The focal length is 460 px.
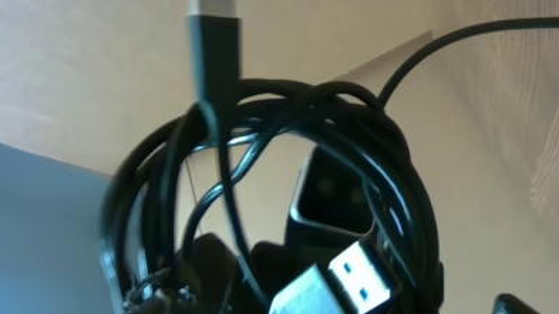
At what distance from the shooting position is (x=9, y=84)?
715 millimetres

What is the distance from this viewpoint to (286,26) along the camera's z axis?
77.1 cm

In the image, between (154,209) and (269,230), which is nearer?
(154,209)

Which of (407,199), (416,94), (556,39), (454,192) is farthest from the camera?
(416,94)

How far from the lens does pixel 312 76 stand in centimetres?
92.7

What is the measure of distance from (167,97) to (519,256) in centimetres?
69.3

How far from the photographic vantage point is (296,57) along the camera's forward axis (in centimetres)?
85.6

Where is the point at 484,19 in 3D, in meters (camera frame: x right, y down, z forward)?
(0.235, -0.159, 0.500)

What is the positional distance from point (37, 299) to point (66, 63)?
7.900 ft

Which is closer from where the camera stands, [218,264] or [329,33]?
[218,264]

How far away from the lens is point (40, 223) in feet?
9.345

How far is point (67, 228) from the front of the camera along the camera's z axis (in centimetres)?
302.6

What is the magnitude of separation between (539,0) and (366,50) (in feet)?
1.912

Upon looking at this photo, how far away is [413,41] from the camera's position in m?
0.953

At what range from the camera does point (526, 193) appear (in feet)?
2.637

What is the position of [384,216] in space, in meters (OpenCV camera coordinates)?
(0.035, 0.020, 0.149)

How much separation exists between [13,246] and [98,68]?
2.299m

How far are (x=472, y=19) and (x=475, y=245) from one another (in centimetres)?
45.9

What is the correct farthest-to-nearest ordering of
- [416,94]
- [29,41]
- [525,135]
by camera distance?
1. [416,94]
2. [29,41]
3. [525,135]

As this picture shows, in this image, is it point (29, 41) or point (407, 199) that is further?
point (29, 41)

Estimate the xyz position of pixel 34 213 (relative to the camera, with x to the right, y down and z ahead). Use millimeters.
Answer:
(-1368, 320, 2831)

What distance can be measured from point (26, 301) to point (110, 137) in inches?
85.46

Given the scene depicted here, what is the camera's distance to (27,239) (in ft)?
9.024
